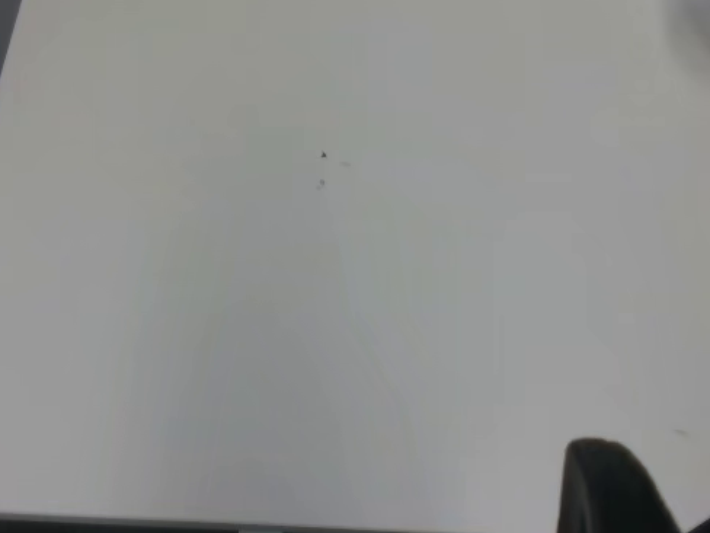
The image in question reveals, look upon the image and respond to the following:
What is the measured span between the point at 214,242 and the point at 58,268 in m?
0.092

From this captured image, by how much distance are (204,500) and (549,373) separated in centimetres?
20.1

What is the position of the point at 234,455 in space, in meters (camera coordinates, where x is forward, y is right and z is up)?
(0.473, -0.064, -0.101)

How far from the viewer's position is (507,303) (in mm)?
519

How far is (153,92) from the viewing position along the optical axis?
0.590m

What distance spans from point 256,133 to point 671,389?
29.4 centimetres

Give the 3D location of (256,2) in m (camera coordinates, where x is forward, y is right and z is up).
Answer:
(0.629, -0.068, 0.183)

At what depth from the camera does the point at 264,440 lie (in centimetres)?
47.7

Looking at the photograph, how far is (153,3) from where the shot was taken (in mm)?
626

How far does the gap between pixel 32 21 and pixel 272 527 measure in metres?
0.385

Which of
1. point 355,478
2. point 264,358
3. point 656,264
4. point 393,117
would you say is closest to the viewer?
point 355,478

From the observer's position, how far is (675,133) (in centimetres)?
58.0

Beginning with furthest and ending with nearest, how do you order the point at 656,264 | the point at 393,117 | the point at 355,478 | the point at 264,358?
1. the point at 393,117
2. the point at 656,264
3. the point at 264,358
4. the point at 355,478

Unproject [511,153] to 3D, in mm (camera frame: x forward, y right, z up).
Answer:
(570, 99, 72)

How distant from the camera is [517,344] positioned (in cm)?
50.6

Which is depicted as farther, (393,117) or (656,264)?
(393,117)

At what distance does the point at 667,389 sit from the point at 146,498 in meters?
0.288

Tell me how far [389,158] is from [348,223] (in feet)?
0.181

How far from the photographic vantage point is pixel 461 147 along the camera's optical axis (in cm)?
57.2

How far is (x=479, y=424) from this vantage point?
48.3cm

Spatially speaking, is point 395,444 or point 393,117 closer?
point 395,444

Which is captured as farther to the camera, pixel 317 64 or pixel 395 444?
pixel 317 64

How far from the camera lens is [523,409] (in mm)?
488
